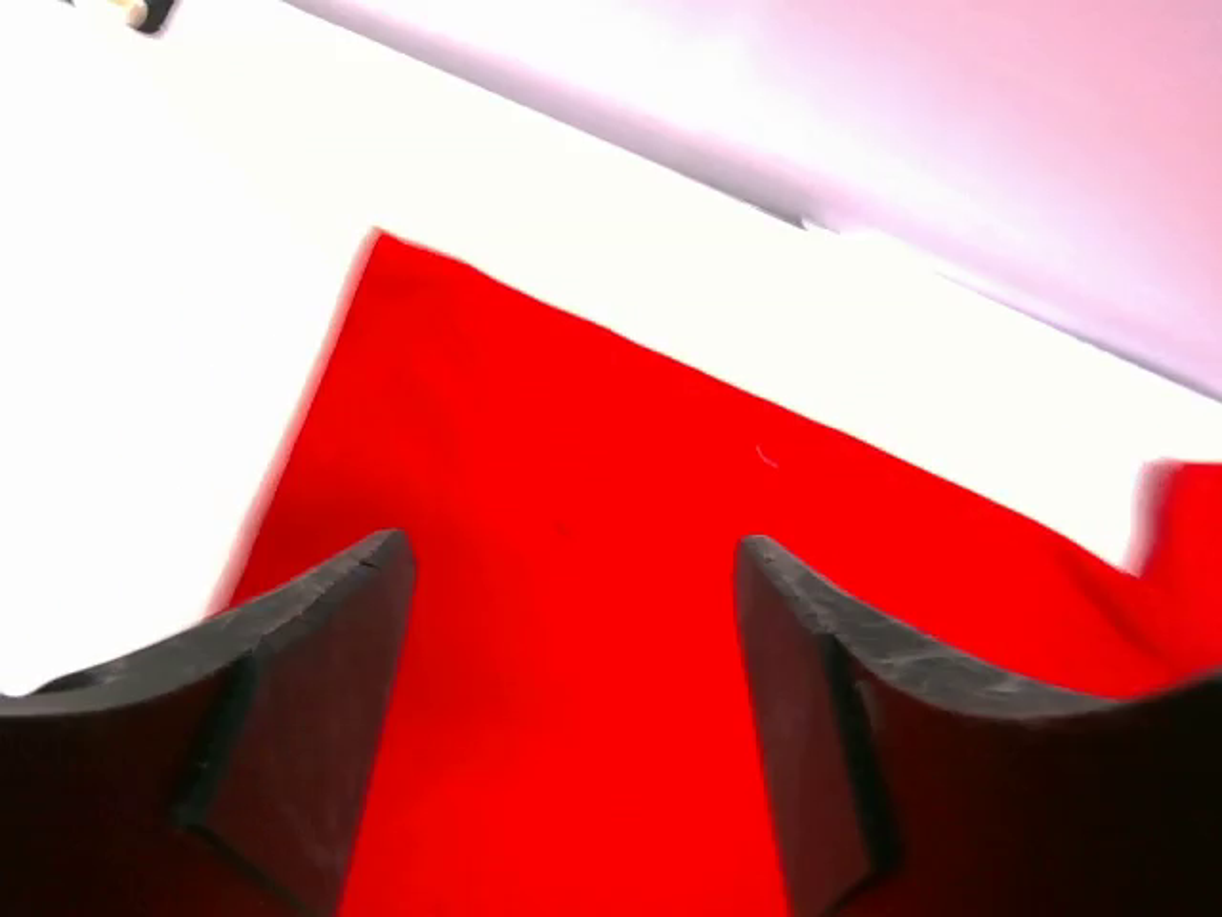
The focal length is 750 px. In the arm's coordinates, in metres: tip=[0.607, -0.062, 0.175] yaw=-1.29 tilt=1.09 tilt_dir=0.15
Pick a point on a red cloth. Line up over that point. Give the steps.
Red cloth: pixel (575, 482)
Going straight down, the gripper lands at: (489, 579)
Offset right in the image ≈ 0.035 m
Offset up in the image ≈ 0.041 m
Image right, in the arm's axes = (cos(yaw), sin(yaw)) = (cos(-1.29), sin(-1.29)) = (0.277, -0.961)
Image up, in the arm's axes = (-sin(yaw), cos(yaw)) = (0.961, 0.277)
Move = offset right * image right + offset up * image up = 0.035 * (0.277, -0.961) + 0.041 * (0.961, 0.277) = (0.049, -0.022) m
Target = tip + move = (0.607, -0.062) + (0.049, -0.022) = (0.656, -0.084) m
Length of the move = sqrt(0.049^2 + (-0.022)^2) = 0.054 m
Lined up to begin with (within 0.02 m)? 0.054 >= 0.02, so no
